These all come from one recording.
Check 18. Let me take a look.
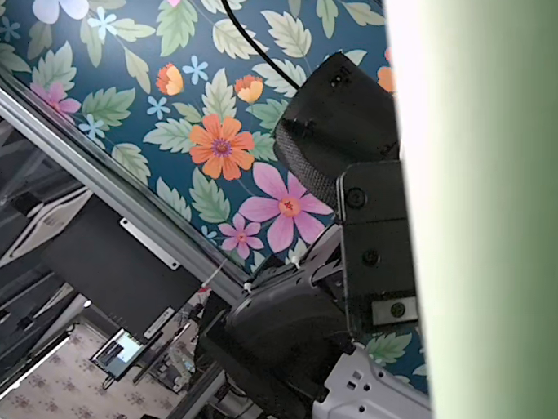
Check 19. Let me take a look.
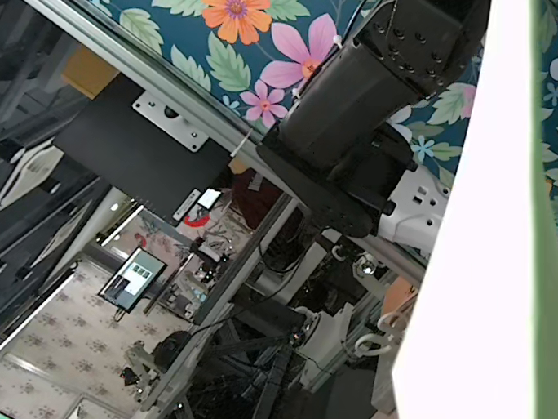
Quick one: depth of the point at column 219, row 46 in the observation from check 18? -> Approximately 80.2 cm.
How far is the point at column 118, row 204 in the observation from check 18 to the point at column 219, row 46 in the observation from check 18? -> Just about 24.8 cm.
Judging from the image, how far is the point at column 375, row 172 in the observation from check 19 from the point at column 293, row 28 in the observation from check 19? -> My estimate is 34.8 cm.
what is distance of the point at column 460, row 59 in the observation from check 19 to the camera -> About 29.1 cm.
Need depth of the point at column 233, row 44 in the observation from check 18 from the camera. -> Looks like 79.5 cm.
